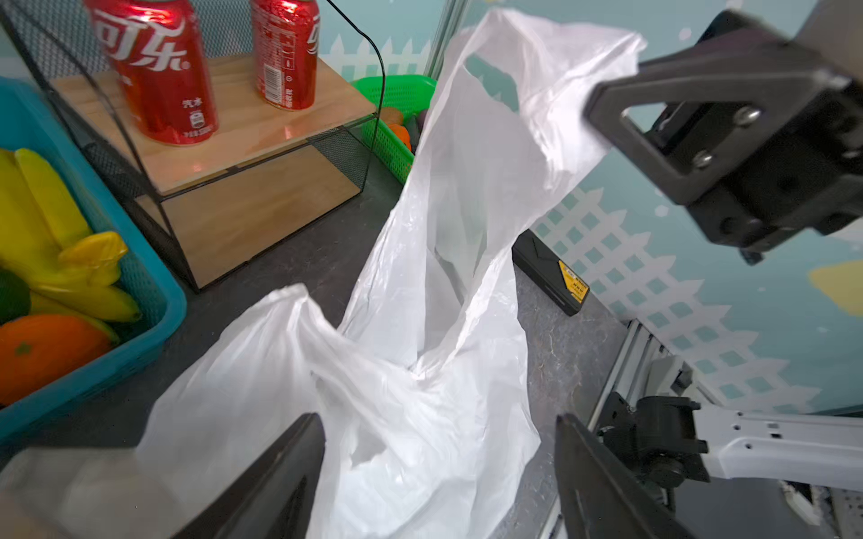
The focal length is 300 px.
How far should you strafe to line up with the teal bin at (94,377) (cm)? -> 25.8 to the left
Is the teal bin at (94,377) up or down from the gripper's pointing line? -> down
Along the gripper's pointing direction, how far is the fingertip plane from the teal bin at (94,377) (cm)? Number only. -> 10.9
